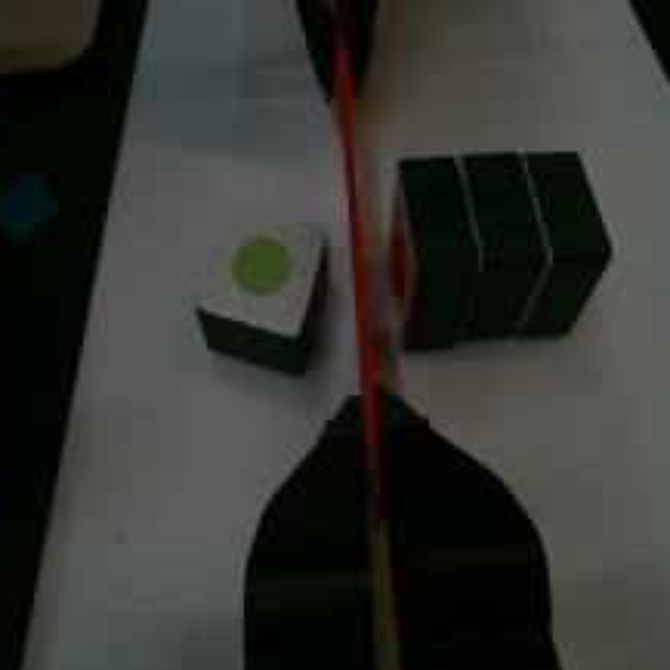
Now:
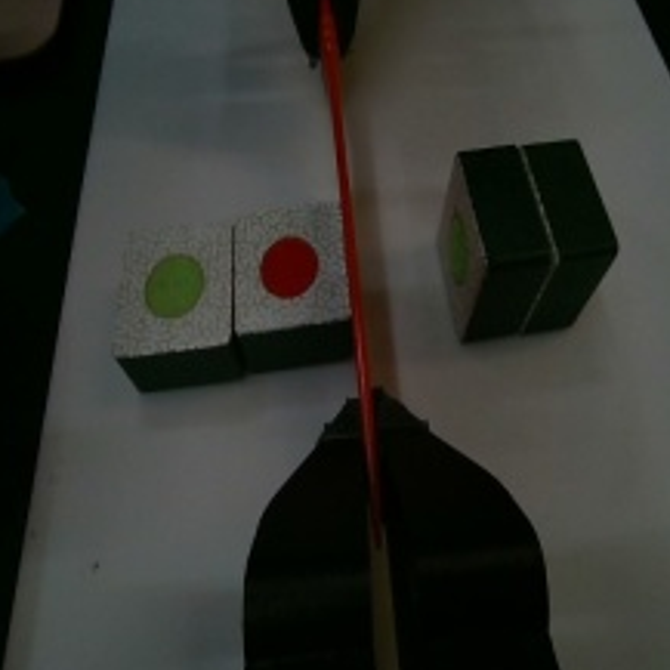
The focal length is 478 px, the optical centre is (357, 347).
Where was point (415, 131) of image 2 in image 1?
[422, 144]
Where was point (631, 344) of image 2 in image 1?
[624, 345]
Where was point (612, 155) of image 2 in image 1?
[610, 171]
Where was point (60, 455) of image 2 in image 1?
[87, 431]
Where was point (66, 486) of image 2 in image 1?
[92, 459]
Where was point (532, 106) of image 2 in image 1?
[534, 124]
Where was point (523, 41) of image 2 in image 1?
[526, 63]
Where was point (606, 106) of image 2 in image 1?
[604, 125]
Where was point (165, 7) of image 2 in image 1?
[189, 25]
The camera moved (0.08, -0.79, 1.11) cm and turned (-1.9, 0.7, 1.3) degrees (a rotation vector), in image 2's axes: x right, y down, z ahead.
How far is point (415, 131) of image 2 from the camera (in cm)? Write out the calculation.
Same point in image 1: (422, 144)
Lens distortion: small, but non-square pixels can throw off triangulation
Depth by eye ≈ 21.4 cm
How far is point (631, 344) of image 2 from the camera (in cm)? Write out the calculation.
Same point in image 1: (624, 345)
Lens distortion: small
Without the rotation = (624, 345) rotated by (1.9, -0.7, -1.3) degrees = (616, 323)
Disparity in y = 323 − 344 = -21 px
Pixels from centre = 323 − 347 = -24 px
Depth = (focal length × move down − pixels from centre × move ahead) / disparity = (478 × (-0.79) − (-24) × 1.11) / (-21) = (-377.62 − (-26.64)) / (-21) = -350.98 / (-21) = 16.7 cm
